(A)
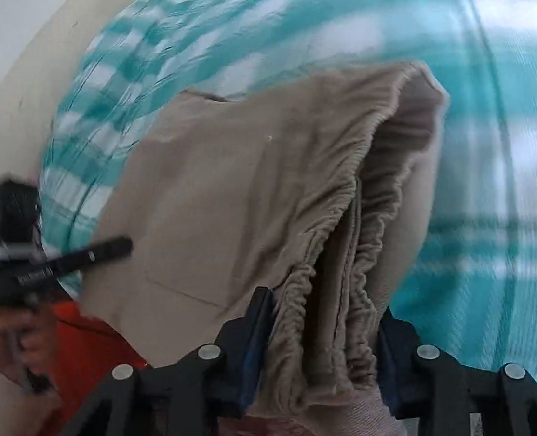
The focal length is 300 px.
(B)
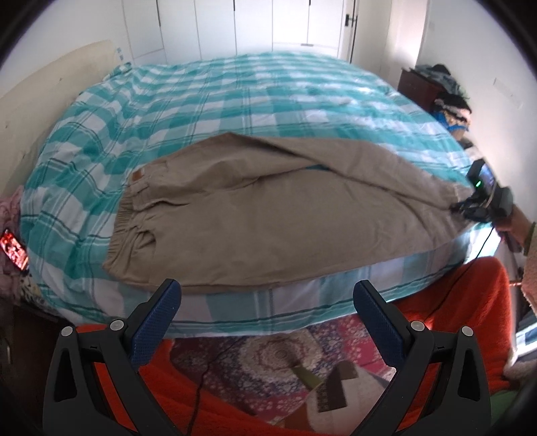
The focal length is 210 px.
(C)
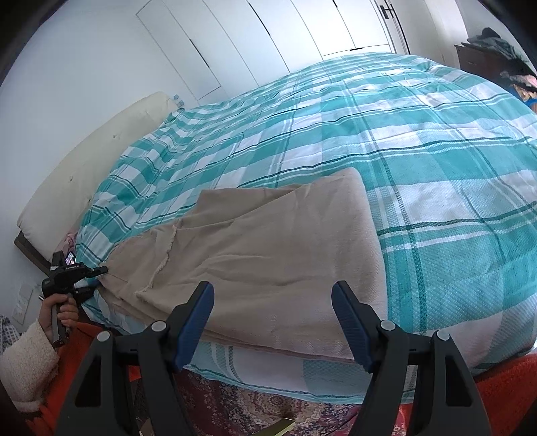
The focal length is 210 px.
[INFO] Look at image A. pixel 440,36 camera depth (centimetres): 19.6
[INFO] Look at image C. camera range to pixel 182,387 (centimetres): 61.1
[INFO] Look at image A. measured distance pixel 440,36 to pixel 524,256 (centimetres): 21.0
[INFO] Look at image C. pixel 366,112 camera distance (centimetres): 37.3
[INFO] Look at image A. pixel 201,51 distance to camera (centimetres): 52.7
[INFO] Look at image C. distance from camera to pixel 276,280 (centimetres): 17.9
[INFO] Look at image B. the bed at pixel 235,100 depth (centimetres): 68.1
